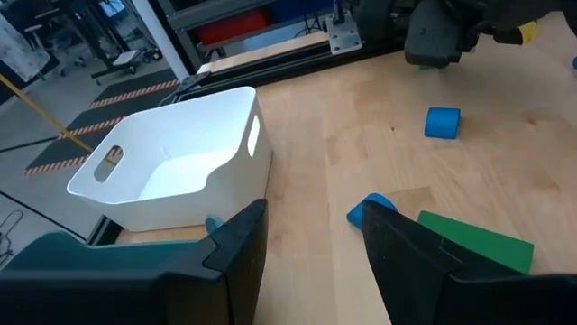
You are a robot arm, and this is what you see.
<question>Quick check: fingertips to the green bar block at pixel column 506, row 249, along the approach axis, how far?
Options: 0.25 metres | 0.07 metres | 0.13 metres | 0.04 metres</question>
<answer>0.07 metres</answer>
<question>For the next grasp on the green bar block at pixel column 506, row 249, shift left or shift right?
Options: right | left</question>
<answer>right</answer>
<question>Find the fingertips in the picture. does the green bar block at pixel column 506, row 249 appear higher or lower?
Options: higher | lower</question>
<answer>lower</answer>
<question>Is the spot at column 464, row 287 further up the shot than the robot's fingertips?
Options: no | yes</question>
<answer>no</answer>
